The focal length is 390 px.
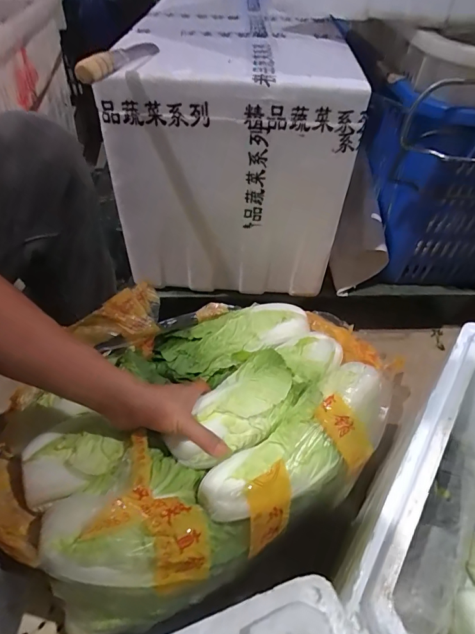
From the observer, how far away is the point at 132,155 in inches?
23.75

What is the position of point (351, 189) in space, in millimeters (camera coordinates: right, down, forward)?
(247, -274, 843)

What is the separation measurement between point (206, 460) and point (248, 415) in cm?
7.5

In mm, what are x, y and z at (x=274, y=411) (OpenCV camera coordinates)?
(49, 125, 518)

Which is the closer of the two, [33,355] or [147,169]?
[33,355]

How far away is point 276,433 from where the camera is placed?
1.618ft

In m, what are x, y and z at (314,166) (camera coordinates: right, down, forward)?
(0.119, -0.231, 0.600)

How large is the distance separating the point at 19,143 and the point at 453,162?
59.8cm

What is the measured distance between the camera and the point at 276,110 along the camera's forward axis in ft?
1.803

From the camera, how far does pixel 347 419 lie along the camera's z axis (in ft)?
1.696

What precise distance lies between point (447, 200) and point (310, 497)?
0.538 m

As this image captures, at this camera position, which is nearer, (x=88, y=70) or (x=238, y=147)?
(x=88, y=70)

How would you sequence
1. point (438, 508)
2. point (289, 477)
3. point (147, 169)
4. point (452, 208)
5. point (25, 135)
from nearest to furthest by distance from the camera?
point (25, 135) < point (289, 477) < point (438, 508) < point (147, 169) < point (452, 208)

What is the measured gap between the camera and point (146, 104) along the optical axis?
54.7cm

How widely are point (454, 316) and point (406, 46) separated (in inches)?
28.87

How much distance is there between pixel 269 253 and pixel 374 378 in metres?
0.302

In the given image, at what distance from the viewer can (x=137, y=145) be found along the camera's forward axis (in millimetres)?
593

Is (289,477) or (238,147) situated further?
(238,147)

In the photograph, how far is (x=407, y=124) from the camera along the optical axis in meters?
0.606

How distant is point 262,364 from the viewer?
577 millimetres

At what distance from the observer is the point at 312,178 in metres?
0.614

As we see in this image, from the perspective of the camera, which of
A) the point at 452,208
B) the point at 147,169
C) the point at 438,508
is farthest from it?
the point at 452,208

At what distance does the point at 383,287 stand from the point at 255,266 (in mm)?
314
